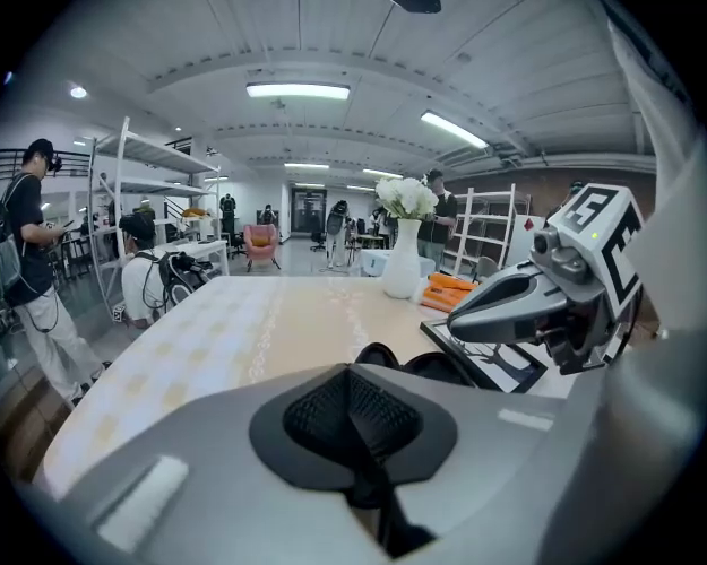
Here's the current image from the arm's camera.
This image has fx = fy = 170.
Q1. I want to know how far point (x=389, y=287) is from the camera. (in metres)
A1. About 0.449 metres

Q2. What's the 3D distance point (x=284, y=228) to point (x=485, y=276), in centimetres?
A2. About 517.3 centimetres

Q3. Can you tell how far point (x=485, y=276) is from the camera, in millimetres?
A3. About 1981 millimetres

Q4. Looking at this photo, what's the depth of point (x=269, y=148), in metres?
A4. About 3.185 metres

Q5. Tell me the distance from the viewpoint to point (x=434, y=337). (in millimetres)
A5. About 285 millimetres

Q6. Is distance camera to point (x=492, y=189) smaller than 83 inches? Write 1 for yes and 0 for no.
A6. 0

